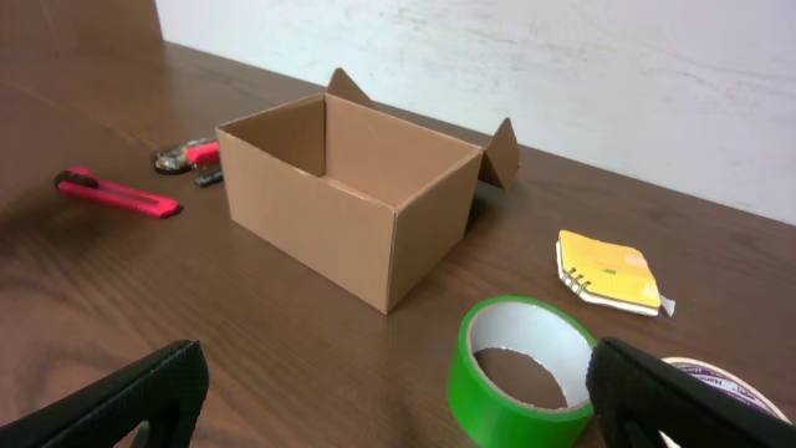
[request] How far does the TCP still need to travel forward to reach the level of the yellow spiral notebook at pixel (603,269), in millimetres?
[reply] 235 millimetres
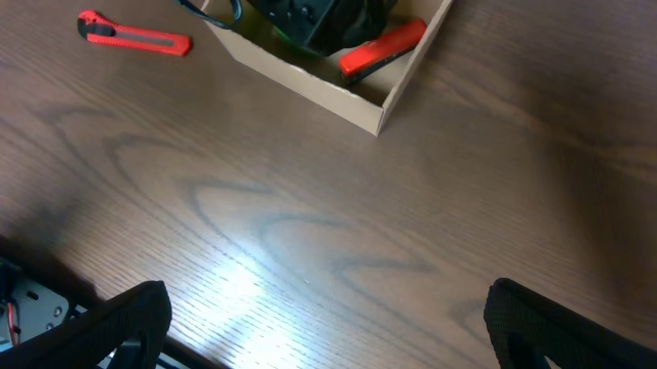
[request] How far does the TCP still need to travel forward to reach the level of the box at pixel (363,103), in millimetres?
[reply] 206 millimetres
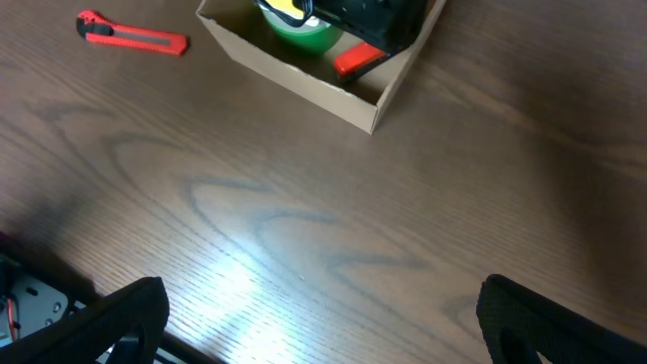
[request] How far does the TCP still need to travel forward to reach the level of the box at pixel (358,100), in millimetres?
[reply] 203 millimetres
